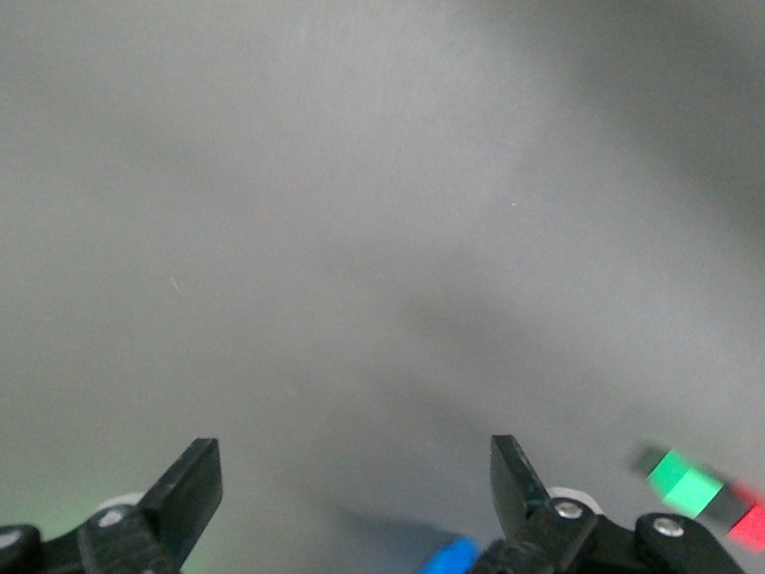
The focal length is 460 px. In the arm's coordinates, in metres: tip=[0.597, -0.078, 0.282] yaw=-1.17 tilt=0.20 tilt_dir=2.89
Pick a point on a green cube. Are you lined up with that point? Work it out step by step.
Green cube: at (687, 484)
Where the gripper would land: (410, 285)
Gap right in the image: about 0.260 m
Gap up in the image: about -0.185 m
Image right, in the arm's axes = (cos(yaw), sin(yaw)) = (cos(-1.17), sin(-1.17)) = (0.390, -0.921)
Image up, in the arm's axes = (-sin(yaw), cos(yaw)) = (0.921, 0.390)
Move = gap right * image right + gap up * image up = 0.260 * (0.390, -0.921) + (-0.185) * (0.921, 0.390) = (-0.069, -0.312) m
Target = tip + move = (0.597, -0.078) + (-0.069, -0.312) = (0.528, -0.390) m
Distance to move = sqrt((-0.069)^2 + (-0.312)^2) = 0.320 m
Lined up (within 0.02 m)? 0.320 >= 0.02, so no
